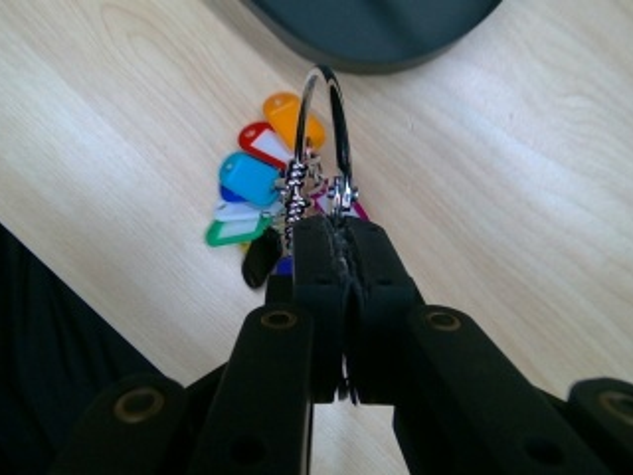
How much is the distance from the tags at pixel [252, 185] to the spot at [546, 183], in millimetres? Approximately 170 mm.
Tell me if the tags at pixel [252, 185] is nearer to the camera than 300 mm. Yes.
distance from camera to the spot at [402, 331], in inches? Approximately 3.0 in.
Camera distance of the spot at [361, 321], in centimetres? Approximately 8.2 cm.
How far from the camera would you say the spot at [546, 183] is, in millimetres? Approximately 254 mm.
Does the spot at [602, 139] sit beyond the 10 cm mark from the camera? Yes.
